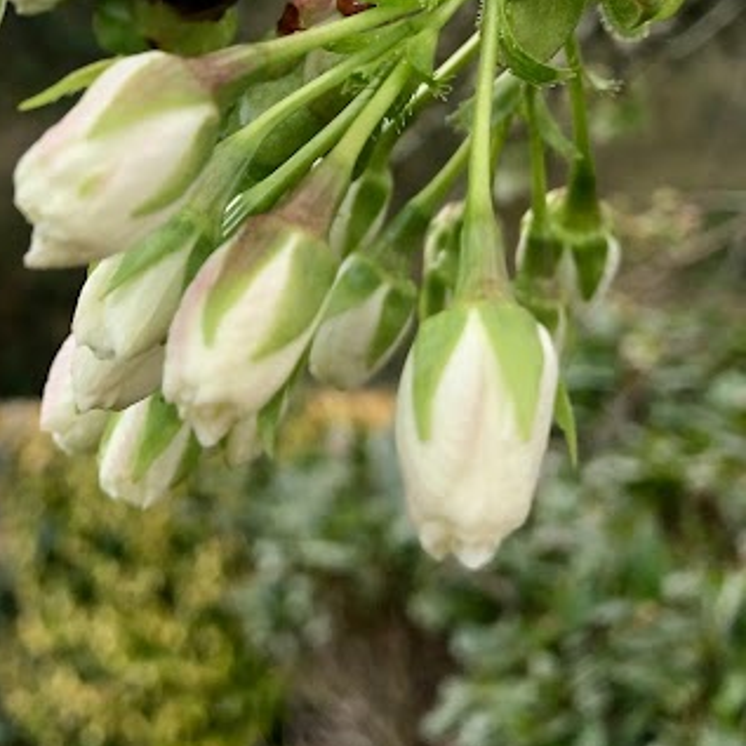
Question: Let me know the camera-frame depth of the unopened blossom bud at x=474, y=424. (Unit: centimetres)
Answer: Around 13.8 cm.

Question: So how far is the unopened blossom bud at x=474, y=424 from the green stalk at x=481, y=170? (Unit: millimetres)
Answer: Around 18 mm.

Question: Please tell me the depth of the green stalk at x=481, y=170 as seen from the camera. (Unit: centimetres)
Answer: Around 14.6 cm.

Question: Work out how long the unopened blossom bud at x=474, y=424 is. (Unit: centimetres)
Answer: Around 1.6 cm.

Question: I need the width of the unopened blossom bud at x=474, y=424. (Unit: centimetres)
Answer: Around 0.9 cm.

